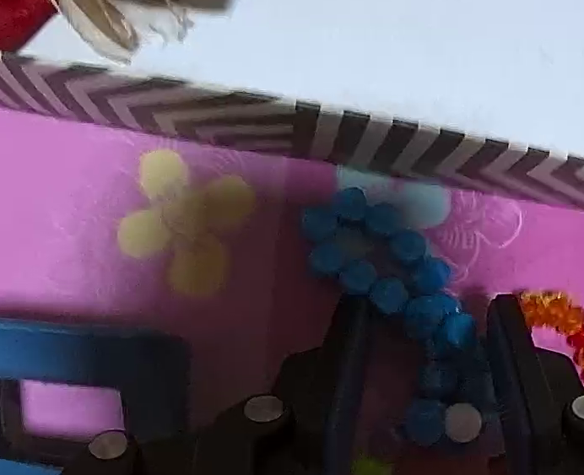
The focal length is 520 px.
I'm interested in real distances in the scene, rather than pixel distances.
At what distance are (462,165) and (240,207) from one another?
0.06 m

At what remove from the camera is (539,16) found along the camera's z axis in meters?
0.15

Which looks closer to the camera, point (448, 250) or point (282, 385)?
point (282, 385)

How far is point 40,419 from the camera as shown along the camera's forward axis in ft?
0.41

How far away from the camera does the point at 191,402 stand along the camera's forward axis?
0.13 meters

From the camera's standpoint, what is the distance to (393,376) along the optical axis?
129mm

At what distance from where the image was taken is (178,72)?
14.4 centimetres

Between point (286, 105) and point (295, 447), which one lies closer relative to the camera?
point (295, 447)

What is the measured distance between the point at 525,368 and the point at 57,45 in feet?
0.50

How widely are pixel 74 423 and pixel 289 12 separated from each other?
13.3 cm

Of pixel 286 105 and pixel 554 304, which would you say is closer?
pixel 286 105

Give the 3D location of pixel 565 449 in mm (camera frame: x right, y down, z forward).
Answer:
(40, 35, 68)

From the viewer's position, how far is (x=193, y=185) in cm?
13.8

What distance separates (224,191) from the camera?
138mm

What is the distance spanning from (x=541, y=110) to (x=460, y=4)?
0.04 m

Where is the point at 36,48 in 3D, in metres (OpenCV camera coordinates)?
(-0.084, -0.054, 0.142)

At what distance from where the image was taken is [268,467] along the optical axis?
7.5cm

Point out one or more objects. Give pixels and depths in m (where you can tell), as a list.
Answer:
- striped tray (280, 126): 0.115 m
- blue bead bracelet (407, 277)
